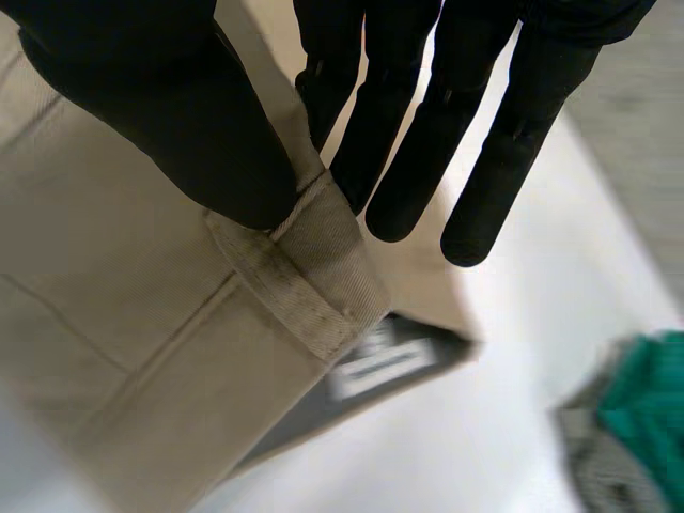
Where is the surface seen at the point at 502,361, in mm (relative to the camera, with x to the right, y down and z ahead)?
(122, 81, 311)

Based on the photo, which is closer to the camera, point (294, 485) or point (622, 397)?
point (294, 485)

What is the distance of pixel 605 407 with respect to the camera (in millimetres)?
295

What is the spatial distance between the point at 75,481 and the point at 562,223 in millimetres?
479

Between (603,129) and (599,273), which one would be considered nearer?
(599,273)

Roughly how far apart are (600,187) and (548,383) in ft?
1.25

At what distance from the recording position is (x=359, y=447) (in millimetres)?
219

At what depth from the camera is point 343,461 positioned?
0.693 feet

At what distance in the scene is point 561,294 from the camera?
0.40m

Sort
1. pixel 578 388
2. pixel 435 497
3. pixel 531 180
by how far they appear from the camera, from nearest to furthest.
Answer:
pixel 435 497, pixel 578 388, pixel 531 180

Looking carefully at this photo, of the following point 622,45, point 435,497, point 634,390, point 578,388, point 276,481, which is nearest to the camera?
point 276,481

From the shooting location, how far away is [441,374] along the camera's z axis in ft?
0.89

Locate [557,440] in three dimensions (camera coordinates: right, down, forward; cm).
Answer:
(16.4, 14.1, 31.3)

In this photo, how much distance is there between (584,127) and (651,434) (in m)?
0.48

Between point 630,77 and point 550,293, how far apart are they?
0.37 meters

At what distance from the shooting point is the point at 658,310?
0.54 metres

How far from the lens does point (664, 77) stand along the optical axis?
1.731ft

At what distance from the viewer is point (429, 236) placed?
31.4cm

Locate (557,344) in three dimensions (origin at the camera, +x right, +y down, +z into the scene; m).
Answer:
(0.190, 0.079, 0.363)

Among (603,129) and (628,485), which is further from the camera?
(603,129)

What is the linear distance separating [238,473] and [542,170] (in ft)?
1.49

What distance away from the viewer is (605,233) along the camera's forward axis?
0.53m

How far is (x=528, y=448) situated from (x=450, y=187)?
0.21 meters
